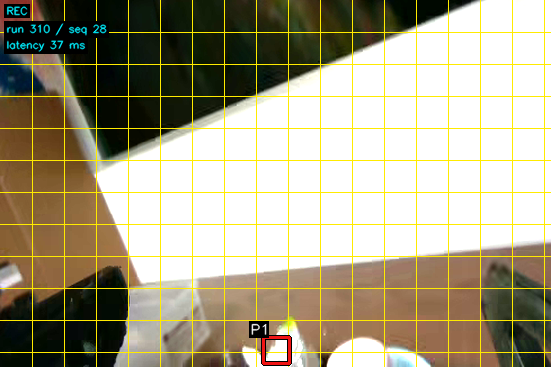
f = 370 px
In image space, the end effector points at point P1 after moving down.
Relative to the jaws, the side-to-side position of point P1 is 0.025m to the left.
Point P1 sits 0.431m from the camera.
